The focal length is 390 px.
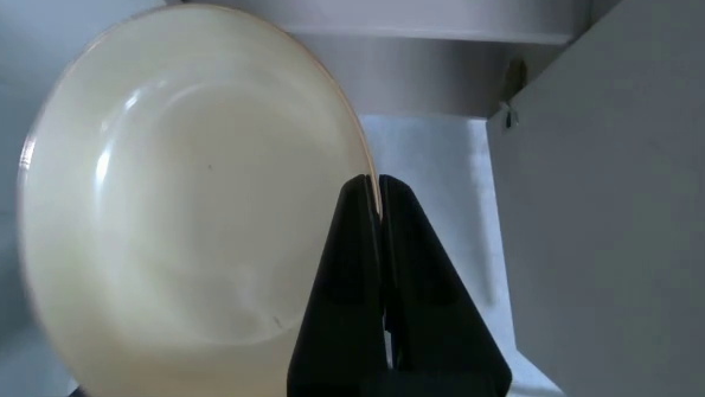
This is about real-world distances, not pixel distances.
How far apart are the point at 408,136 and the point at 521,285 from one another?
372 millimetres

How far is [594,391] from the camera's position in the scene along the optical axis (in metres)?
0.406

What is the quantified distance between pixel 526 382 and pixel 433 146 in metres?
0.492

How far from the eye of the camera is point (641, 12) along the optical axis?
0.950 ft

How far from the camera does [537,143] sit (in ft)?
1.627

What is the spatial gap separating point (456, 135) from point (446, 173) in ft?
0.269

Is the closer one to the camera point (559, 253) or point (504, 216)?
point (559, 253)

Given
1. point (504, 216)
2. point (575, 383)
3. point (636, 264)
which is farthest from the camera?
point (504, 216)

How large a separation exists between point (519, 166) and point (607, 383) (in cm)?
29.0

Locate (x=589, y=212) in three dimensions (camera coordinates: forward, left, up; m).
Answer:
(0.386, -0.236, -0.014)

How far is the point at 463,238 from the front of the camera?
2.607 feet

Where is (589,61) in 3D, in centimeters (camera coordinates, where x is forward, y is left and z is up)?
(36.4, -22.4, 13.0)

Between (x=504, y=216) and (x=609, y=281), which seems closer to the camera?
(x=609, y=281)

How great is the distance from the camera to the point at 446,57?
0.696 meters

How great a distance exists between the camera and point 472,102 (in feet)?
2.295

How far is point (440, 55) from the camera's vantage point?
2.283 ft

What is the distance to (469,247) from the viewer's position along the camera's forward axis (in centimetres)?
79.6

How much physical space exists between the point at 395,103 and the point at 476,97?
147 millimetres

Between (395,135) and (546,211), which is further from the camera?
(395,135)

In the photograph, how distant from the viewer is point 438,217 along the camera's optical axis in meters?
0.802

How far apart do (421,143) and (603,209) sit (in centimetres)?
47.5

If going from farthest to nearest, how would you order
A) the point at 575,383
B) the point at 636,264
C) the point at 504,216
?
the point at 504,216 → the point at 575,383 → the point at 636,264

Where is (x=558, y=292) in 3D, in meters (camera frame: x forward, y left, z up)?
(0.467, -0.248, -0.112)
